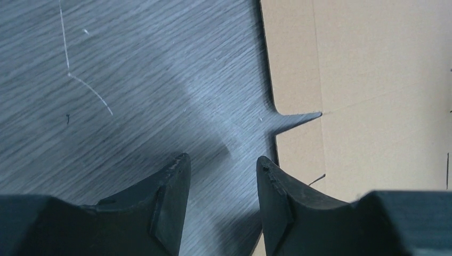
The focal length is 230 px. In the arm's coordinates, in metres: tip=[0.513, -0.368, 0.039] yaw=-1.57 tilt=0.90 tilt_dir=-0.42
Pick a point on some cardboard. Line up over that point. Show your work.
Cardboard: pixel (360, 53)
Spot straight below the gripper: (214, 154)
Error right in the image ≈ 0.149 m
Error up in the image ≈ 0.085 m
Image right, in the arm's axes = (cos(yaw), sin(yaw)) = (cos(-1.57), sin(-1.57)) = (0.001, -1.000)
Image up, in the arm's axes = (-sin(yaw), cos(yaw)) = (1.000, 0.001)
Move = error right × image right + error up × image up = 0.149 × (0.001, -1.000) + 0.085 × (1.000, 0.001) = (0.085, -0.149) m
Goal = tip + move = (0.513, -0.368) + (0.085, -0.149) = (0.598, -0.517) m
Length of the move = √(0.085² + (-0.149)²) = 0.172 m
Lined up to begin with (within 0.02 m)? 0.172 ≥ 0.02, so no
